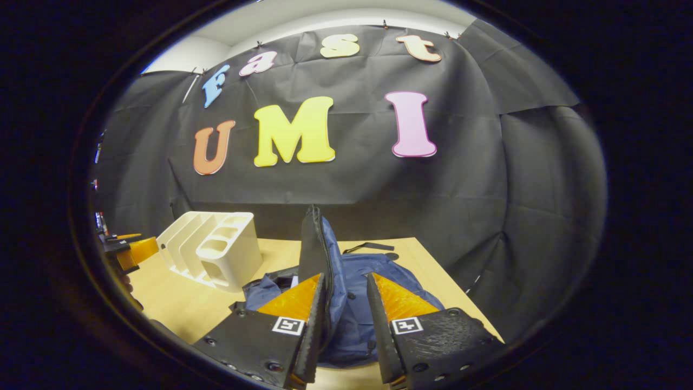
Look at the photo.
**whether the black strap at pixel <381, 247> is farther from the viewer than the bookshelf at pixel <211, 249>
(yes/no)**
yes

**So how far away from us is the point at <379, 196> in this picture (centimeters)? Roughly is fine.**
64 centimeters

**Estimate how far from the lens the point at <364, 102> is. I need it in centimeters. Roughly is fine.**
56 centimeters

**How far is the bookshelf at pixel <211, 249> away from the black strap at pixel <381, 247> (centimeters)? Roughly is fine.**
59 centimeters

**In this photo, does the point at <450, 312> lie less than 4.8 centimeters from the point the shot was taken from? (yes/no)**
no

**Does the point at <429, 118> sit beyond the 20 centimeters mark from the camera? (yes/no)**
yes

